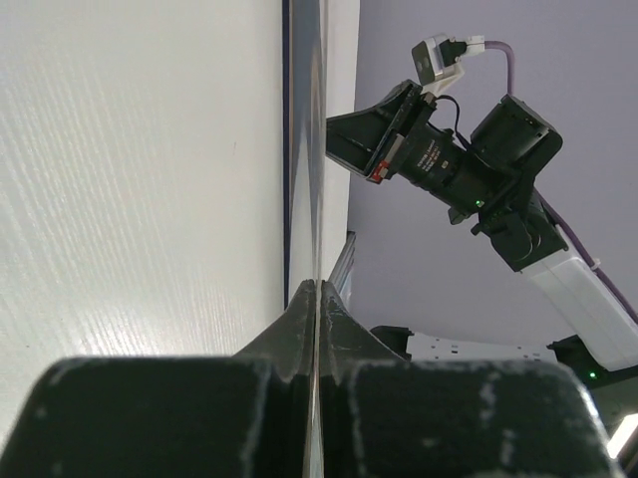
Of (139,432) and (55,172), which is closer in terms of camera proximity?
(139,432)

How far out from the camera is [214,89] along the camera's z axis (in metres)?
0.228

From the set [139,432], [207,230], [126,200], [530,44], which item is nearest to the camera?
[139,432]

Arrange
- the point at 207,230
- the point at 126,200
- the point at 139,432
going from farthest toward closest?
the point at 207,230, the point at 126,200, the point at 139,432

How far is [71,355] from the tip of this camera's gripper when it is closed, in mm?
107

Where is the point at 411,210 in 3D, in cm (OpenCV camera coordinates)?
(18.2, -7.1, 77.8)

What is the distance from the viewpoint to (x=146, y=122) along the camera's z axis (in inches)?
7.09

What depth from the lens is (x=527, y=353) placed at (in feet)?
1.666

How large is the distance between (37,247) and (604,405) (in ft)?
1.812

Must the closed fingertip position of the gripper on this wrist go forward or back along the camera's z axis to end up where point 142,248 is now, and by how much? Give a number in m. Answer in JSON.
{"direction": "forward", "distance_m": 0.044}

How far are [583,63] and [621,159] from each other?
173mm

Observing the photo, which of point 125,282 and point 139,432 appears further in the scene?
point 125,282

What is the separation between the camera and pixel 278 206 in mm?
366

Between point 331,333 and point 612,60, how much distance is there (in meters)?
0.711

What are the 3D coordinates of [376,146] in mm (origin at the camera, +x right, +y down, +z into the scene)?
(53, -94, 366)

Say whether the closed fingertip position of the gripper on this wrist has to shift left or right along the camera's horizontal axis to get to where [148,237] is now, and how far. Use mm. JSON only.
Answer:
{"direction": "left", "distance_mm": 85}

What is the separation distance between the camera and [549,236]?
1.213 feet

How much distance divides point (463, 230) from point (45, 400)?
2.624ft

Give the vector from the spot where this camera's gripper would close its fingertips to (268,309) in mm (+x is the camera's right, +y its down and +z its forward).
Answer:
(-49, 45, 237)

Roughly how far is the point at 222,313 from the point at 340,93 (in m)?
0.370

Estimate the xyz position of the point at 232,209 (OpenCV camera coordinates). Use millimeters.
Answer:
(-62, -26, 277)

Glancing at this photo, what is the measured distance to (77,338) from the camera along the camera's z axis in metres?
0.163

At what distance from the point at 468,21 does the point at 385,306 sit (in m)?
0.589

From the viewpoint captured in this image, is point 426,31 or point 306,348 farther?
point 426,31

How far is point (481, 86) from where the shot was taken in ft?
2.078

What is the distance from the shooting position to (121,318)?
18.7 cm

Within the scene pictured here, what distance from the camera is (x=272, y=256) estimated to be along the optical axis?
37.1 cm
